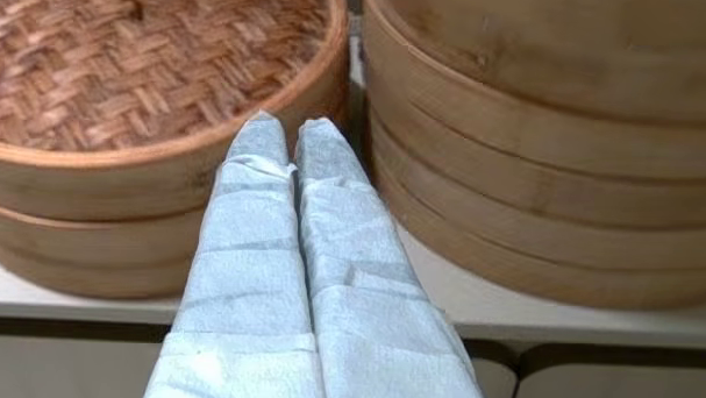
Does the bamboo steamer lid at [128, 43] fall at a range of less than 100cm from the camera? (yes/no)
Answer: yes
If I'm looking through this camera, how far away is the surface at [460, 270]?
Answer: 46.1cm
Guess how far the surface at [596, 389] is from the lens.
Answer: 47.7cm
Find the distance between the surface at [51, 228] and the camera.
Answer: 40.5cm
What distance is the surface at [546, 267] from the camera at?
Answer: 43.1cm
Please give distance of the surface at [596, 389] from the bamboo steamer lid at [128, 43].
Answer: 34.5cm
